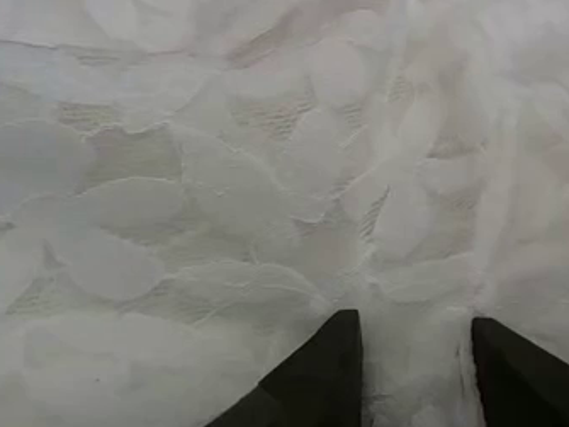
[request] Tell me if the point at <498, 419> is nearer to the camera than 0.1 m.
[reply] yep
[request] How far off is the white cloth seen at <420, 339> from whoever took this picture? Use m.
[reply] About 0.100 m from the camera.
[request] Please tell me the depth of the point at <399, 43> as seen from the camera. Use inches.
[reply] 4.8 in, roughly.
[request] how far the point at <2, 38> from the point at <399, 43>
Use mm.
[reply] That's roughly 79 mm.
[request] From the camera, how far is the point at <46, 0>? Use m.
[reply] Its depth is about 0.120 m.
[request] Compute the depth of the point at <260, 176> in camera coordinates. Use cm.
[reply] Around 10.7 cm.
